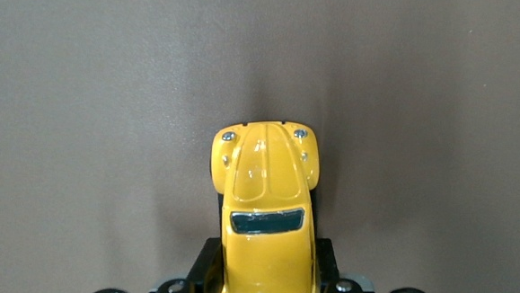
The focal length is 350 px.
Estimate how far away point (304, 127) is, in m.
0.16
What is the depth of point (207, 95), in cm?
16.1
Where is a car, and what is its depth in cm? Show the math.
Pixel: (264, 166)
Opposite edges: (222, 229), (313, 229)
Size in pixels = 313 - 222 = 91 px
Physical size ≈ 3.8 cm
Distance = focal length * physical size / size in pixels = 350 * 3.8 / 91 = 14.6 cm
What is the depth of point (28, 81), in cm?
15.3
